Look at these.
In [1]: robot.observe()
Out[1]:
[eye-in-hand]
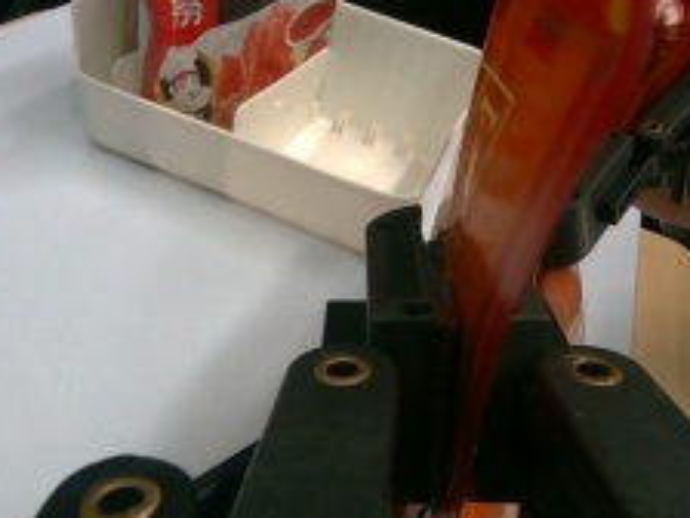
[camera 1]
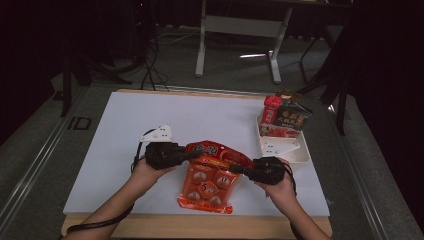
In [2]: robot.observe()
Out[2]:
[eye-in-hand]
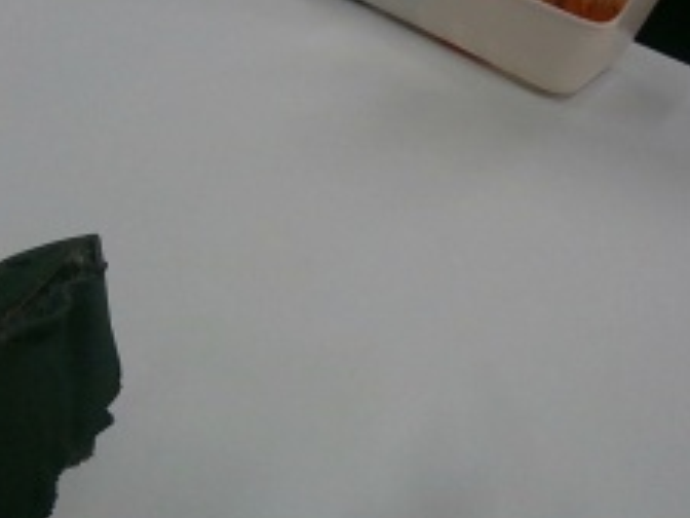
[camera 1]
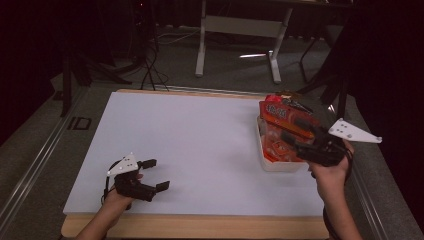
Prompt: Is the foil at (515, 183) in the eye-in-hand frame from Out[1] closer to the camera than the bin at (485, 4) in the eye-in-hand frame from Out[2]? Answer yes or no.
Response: yes

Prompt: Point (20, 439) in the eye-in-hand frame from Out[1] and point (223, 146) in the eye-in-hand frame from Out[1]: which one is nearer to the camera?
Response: point (20, 439) in the eye-in-hand frame from Out[1]

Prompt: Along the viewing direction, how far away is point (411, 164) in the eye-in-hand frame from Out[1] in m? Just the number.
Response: 0.472

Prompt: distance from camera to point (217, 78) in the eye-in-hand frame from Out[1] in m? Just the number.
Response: 0.397

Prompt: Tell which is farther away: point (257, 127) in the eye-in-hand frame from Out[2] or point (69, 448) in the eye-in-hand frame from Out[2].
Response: point (257, 127) in the eye-in-hand frame from Out[2]

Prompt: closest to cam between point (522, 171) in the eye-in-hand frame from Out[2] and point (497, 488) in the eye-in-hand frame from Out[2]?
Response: point (497, 488) in the eye-in-hand frame from Out[2]

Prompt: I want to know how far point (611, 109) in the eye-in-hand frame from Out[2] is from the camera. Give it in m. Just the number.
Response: 0.414

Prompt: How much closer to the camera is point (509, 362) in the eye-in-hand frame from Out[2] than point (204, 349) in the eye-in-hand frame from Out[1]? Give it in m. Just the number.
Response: 0.093

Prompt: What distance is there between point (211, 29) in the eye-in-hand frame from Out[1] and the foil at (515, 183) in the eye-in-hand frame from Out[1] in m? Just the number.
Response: 0.342

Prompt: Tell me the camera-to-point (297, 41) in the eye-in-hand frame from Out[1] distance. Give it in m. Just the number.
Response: 0.427

